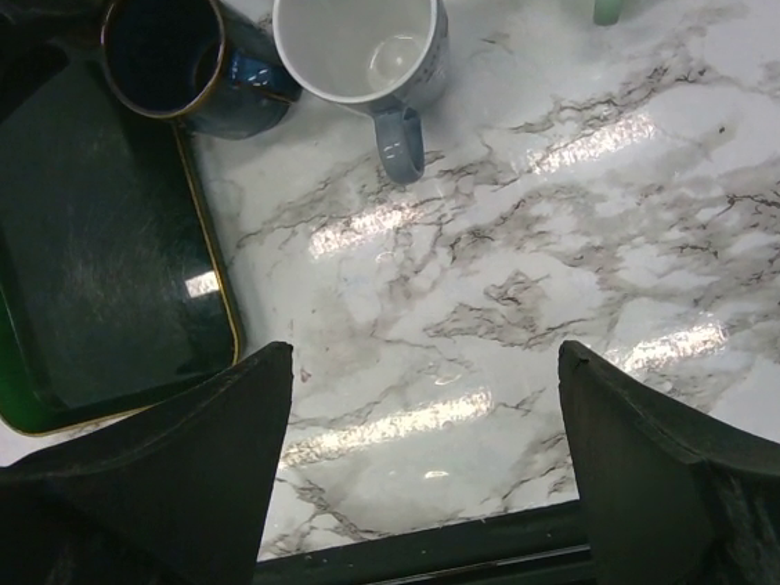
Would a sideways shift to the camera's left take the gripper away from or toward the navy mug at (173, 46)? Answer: Toward.
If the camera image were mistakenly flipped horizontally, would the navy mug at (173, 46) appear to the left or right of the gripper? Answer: Right.
